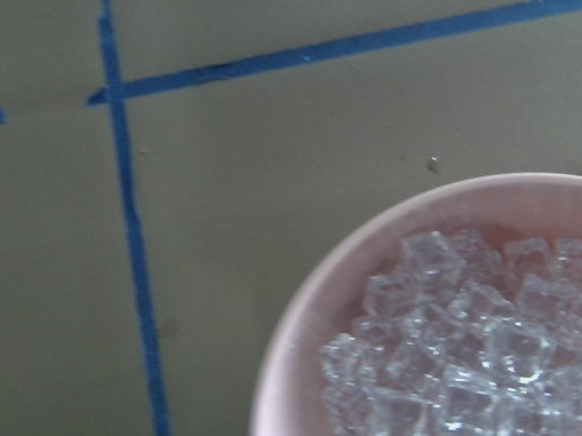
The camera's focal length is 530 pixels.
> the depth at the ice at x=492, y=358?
9.2 in
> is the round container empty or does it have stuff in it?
it has stuff in it
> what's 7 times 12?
7 times 12 is 84.
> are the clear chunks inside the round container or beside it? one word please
inside
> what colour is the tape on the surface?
blue
